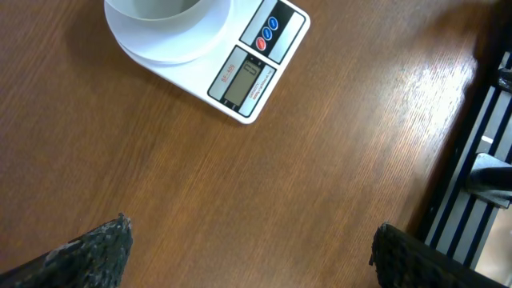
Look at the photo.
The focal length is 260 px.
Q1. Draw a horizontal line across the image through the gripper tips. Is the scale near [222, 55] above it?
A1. Yes

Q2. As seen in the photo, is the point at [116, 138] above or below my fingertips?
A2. Above

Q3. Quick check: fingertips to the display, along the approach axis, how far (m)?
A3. About 0.235m

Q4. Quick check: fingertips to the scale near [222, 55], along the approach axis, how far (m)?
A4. About 0.240m

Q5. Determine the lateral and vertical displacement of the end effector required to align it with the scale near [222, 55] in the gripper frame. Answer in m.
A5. Left by 0.038m, up by 0.033m

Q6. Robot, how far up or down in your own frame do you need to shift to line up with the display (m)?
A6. Up by 0.016m

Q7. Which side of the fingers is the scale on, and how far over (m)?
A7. Left by 0.038m

